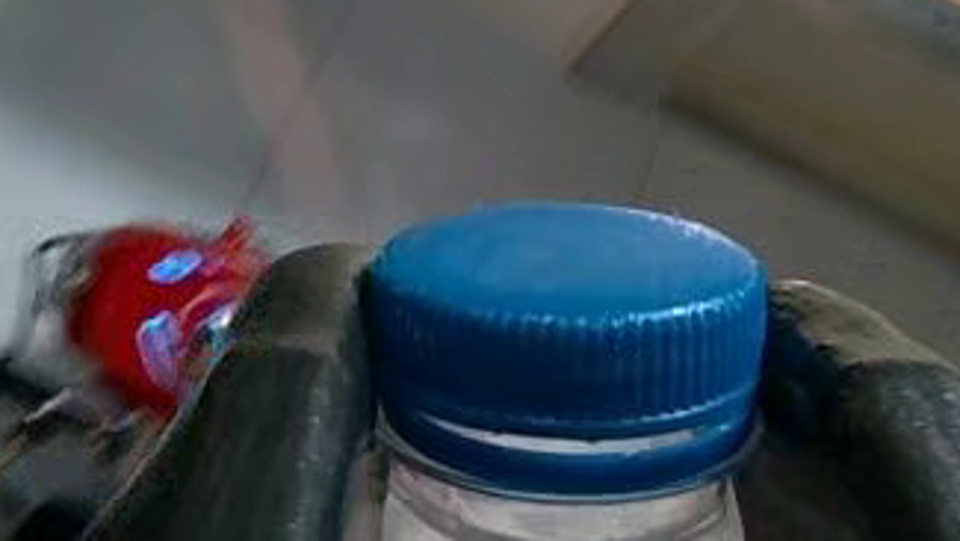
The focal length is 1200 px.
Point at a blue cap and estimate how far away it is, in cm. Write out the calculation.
Pixel: (568, 350)
Endpoints: (373, 350), (760, 350)
Size in the image = 760 - 373 = 387 px
Actual size ~ 2.6 cm
Distance = focal length * actual size / size in the image = 1200 * 2.6 / 387 = 8.1 cm
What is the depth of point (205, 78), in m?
0.953
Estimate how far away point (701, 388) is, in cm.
7.7
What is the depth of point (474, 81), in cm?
97.7
